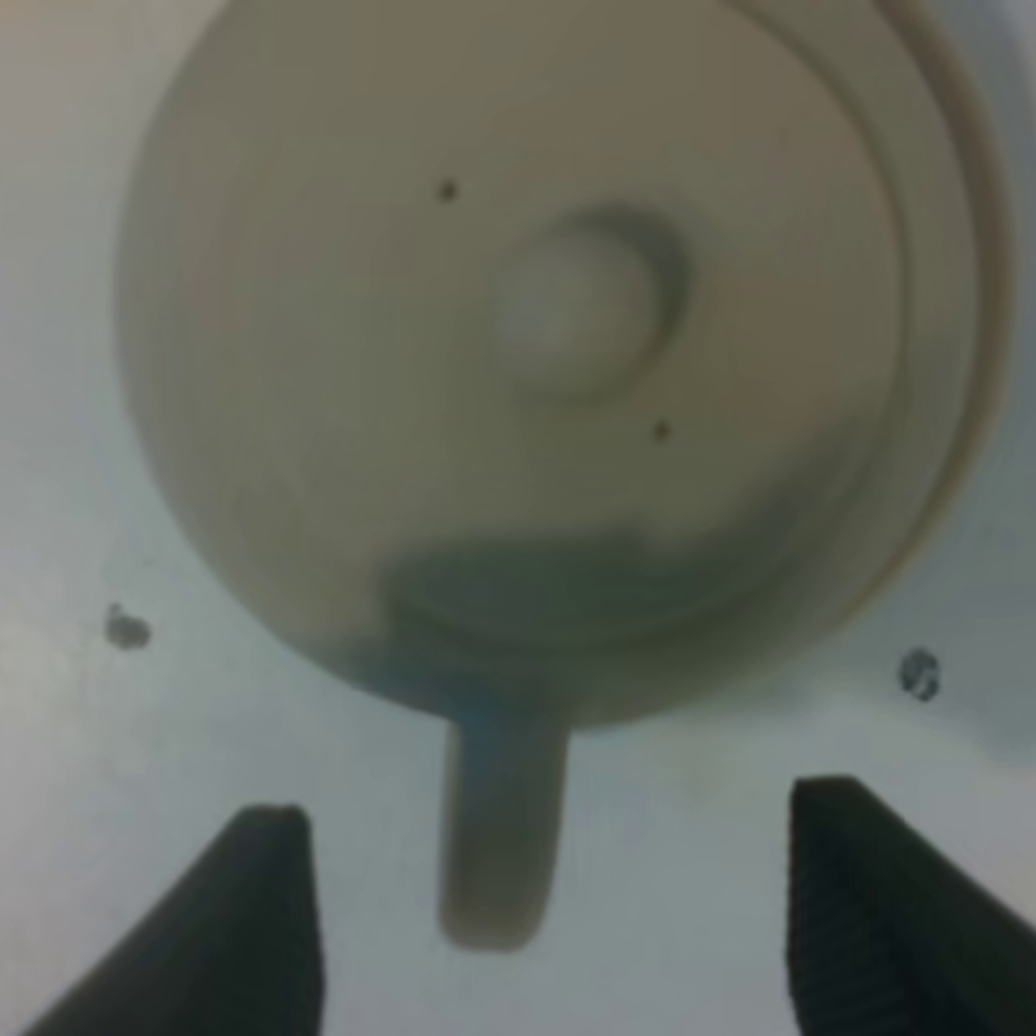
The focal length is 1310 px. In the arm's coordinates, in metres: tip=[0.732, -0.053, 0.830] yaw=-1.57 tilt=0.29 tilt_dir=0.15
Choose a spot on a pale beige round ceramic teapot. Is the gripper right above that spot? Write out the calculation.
Pale beige round ceramic teapot: pixel (564, 333)
Going straight down, the gripper lands at: (517, 682)
Offset right in the image ≈ 0.005 m
Offset up in the image ≈ 0.049 m
Image right, in the arm's axes = (cos(yaw), sin(yaw)) = (cos(-1.57), sin(-1.57)) = (0.001, -1.000)
Image up, in the arm's axes = (-sin(yaw), cos(yaw)) = (1.000, 0.001)
Move = offset right * image right + offset up * image up = 0.005 * (0.001, -1.000) + 0.049 * (1.000, 0.001) = (0.049, -0.005) m
Target = tip + move = (0.732, -0.053) + (0.049, -0.005) = (0.781, -0.058) m
Distance to move = sqrt(0.049^2 + (-0.005)^2) = 0.049 m
Lined up (within 0.02 m)? 0.049 >= 0.02, so no
